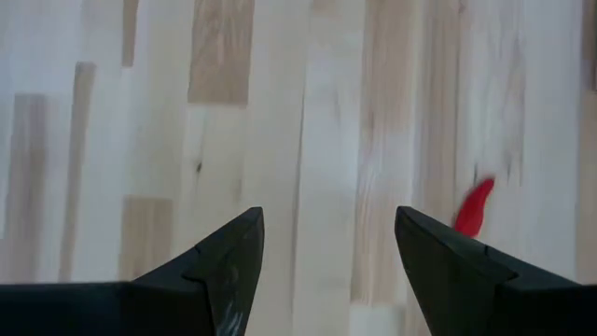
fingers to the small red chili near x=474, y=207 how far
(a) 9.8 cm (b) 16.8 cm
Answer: (b)
